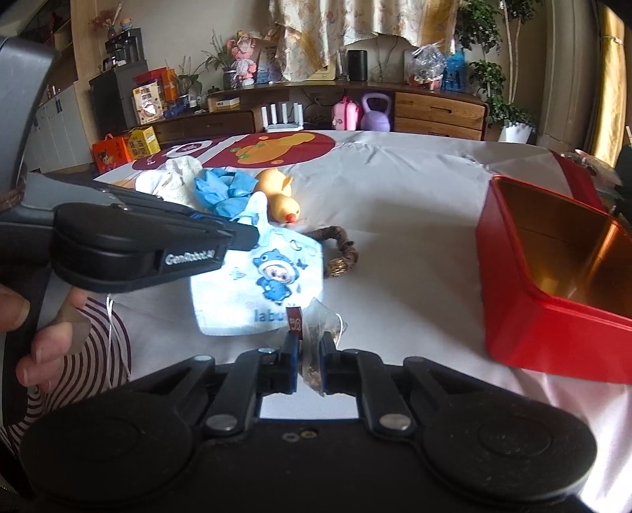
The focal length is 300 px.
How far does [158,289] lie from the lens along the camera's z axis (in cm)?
23.0

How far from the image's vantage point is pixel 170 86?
1.774 meters

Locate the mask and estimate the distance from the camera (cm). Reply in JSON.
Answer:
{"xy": [257, 284], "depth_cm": 18.0}

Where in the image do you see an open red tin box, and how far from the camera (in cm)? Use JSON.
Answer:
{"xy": [533, 324], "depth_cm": 12.7}

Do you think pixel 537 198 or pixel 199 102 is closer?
pixel 537 198

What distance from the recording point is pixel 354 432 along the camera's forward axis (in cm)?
5.9

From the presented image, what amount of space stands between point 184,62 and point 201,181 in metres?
2.236

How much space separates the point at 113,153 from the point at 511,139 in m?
2.742

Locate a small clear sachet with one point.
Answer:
(316, 328)

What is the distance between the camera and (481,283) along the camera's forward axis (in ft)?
0.694

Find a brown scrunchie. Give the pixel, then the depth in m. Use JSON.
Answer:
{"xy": [343, 253], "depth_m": 0.241}

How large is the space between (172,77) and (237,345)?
2.421 m

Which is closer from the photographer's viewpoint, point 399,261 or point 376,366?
point 376,366

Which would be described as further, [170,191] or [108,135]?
[108,135]

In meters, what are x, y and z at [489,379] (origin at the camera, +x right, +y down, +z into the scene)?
(0.113, 0.070, 0.151)

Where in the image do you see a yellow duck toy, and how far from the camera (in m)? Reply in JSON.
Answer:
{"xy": [281, 201], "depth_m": 0.280}

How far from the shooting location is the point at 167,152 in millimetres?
554

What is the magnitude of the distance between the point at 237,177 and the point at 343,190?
0.418ft

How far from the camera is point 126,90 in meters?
1.650

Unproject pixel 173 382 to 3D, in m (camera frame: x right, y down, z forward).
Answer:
(-0.042, 0.035, 0.079)

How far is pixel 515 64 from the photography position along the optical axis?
1012mm

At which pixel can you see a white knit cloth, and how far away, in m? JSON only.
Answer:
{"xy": [174, 178], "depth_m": 0.261}

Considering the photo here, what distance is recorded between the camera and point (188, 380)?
7.7 cm
